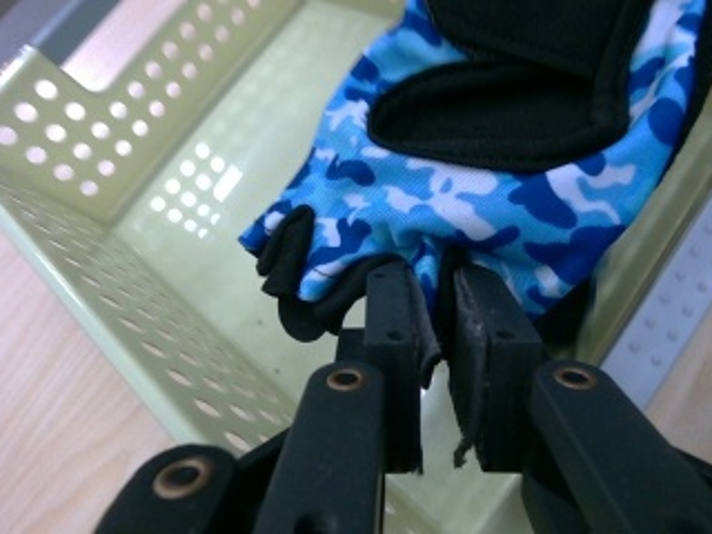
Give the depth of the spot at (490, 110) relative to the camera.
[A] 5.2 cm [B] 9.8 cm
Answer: B
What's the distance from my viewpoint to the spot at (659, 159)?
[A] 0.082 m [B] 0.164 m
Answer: A
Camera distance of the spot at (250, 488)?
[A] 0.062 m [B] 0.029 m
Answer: A
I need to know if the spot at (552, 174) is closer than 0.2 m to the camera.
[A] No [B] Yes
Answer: B
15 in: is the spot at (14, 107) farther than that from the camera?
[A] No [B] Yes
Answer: A
